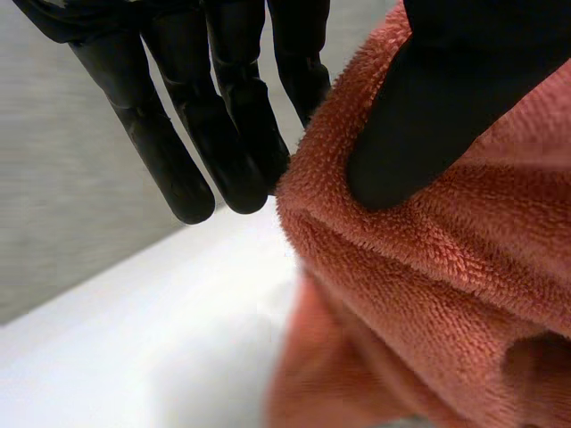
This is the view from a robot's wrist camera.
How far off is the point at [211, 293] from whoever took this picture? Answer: 0.466 metres.
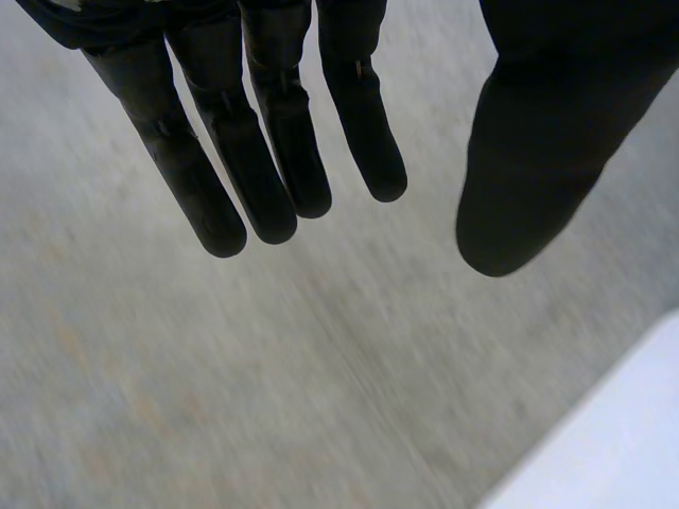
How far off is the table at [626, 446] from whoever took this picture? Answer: 0.617 metres.
